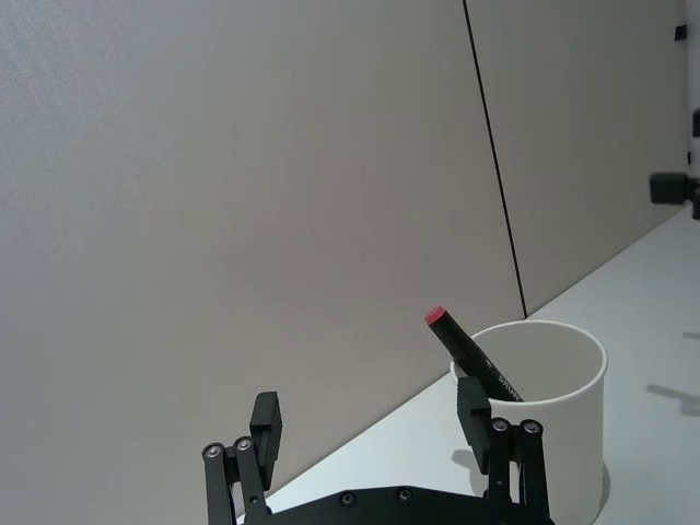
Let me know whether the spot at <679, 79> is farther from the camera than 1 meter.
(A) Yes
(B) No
(B)

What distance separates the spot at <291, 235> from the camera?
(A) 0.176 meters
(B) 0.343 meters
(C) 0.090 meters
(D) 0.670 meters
(B)

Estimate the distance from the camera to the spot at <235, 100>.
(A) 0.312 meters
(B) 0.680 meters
(A)

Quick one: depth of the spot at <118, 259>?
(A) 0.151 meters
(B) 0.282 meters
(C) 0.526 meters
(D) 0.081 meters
(B)

